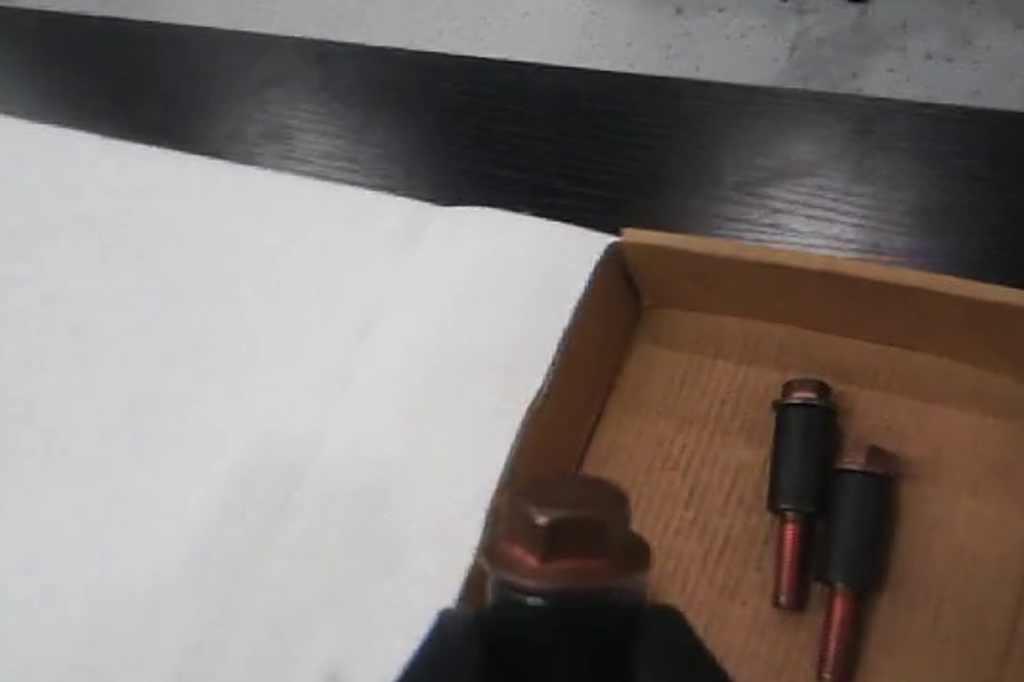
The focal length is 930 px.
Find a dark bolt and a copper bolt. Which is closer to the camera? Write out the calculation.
Dark bolt: pixel (807, 419), depth ≈ 30.3 cm
Copper bolt: pixel (564, 535), depth ≈ 10.3 cm
Compare the depths: 10.3 < 30.3
Closer to the camera: copper bolt
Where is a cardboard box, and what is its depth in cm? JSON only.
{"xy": [998, 390], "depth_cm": 30.2}
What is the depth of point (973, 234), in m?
0.33
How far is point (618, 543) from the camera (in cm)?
10.6
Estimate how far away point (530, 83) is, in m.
0.42
